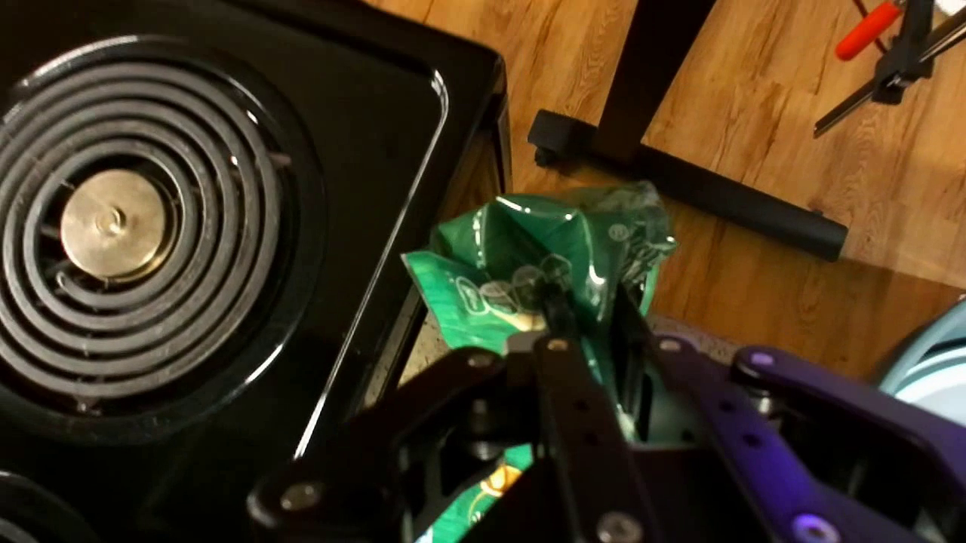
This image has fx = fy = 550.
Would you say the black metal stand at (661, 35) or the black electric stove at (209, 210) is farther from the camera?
The black metal stand.

